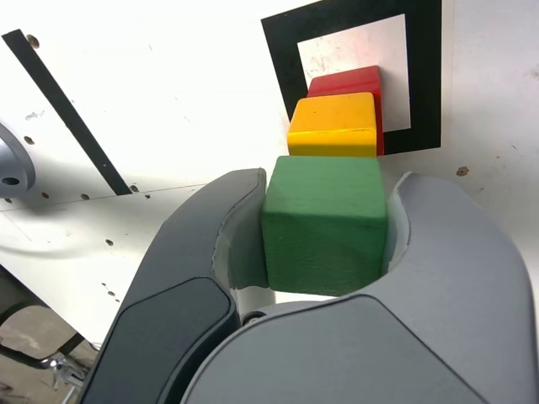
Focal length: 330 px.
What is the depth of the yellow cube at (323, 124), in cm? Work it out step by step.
Actual size ≈ 3.7 cm
Edges: (290, 124), (375, 124)
Size in pixels = 375 - 290 = 85 px
Distance from the camera = focal length × actual size / size in pixels = 330 × 3.7 / 85 = 14.4 cm
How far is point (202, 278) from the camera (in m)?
0.07
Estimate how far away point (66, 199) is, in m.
0.34
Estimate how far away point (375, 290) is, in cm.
6.2
